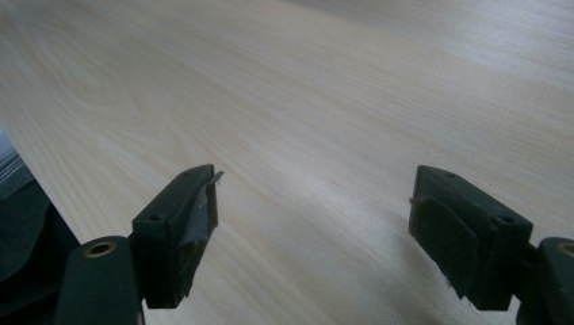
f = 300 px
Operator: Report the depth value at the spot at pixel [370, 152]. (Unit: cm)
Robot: 13.4 cm
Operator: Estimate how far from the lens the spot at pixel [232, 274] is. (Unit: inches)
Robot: 4.8 in
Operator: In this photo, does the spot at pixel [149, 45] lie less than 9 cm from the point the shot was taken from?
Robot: No
